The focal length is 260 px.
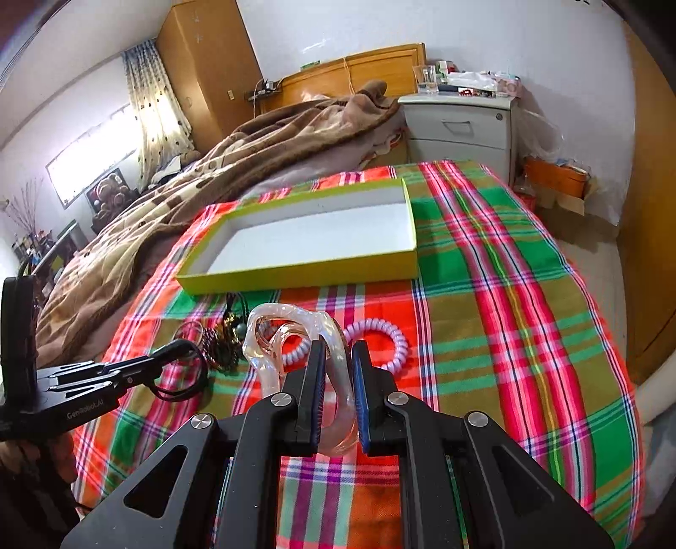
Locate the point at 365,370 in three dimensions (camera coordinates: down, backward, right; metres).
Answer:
(0.030, -0.087, 0.010)

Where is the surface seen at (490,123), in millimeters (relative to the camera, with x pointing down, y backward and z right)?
(-505, -599, 489)

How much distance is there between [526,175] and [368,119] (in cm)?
65.6

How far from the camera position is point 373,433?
0.207 feet

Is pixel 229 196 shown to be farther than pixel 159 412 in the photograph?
Yes

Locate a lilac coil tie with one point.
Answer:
[380, 338]

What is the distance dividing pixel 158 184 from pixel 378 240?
2.419 metres

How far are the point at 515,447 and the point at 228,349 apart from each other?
0.707 ft

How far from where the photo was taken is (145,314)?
296 millimetres

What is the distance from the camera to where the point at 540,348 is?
0.145 m

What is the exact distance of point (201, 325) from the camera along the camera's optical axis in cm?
24.7

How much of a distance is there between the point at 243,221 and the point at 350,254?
0.207 metres

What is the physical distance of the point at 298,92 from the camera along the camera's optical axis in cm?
145.0

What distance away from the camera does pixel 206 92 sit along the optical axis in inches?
55.98

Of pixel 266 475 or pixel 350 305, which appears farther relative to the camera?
pixel 350 305

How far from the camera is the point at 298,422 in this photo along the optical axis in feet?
0.221

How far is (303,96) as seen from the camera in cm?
144.6

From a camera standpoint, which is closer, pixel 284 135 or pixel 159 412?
pixel 159 412
